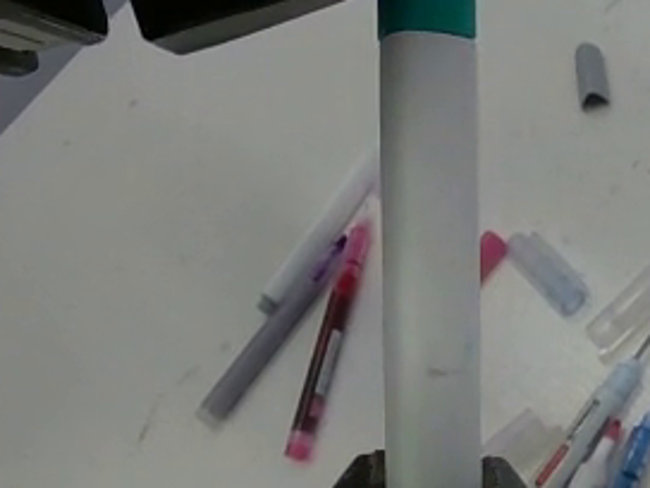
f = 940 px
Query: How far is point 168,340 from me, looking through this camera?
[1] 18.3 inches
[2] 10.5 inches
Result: 1
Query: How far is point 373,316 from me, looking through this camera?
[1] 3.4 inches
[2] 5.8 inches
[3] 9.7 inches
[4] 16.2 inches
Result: 4
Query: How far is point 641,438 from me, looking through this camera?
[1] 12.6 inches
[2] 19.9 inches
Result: 1
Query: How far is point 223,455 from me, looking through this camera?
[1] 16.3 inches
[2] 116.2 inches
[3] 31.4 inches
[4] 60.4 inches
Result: 1
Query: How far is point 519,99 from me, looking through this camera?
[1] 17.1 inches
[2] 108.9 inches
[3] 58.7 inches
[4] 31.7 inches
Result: 1
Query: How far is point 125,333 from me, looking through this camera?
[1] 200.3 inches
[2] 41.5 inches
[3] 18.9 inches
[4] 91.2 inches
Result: 3
